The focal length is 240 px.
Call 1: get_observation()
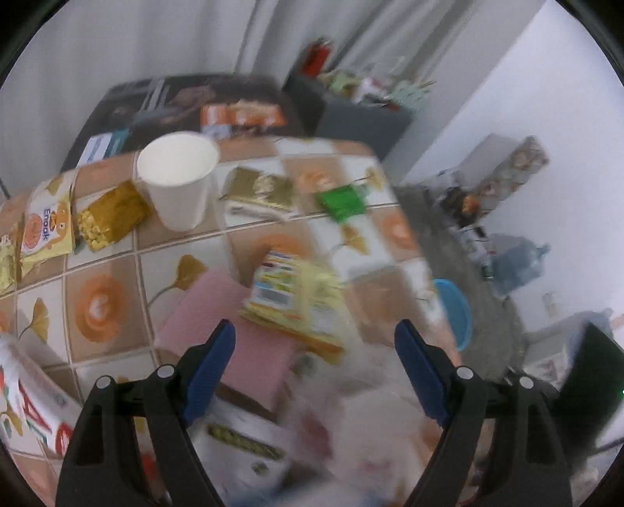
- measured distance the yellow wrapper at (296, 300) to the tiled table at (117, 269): 18 centimeters
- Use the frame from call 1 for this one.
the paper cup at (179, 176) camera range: 17 centimeters
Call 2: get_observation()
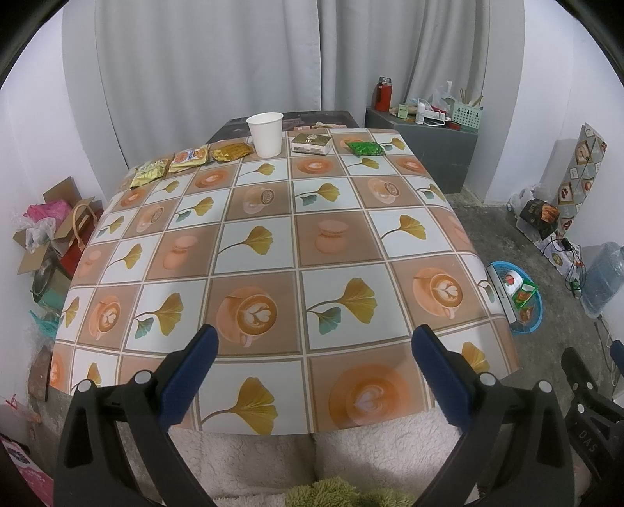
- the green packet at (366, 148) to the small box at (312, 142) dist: 11 centimeters
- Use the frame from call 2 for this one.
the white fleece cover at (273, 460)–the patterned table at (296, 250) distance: 22 centimeters
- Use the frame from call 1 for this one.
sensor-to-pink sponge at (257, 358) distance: 17 centimeters
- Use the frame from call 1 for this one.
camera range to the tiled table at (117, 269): 18 centimeters
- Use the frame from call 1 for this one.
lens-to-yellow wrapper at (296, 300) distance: 19 centimeters
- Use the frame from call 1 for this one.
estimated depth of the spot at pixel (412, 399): 22 centimeters
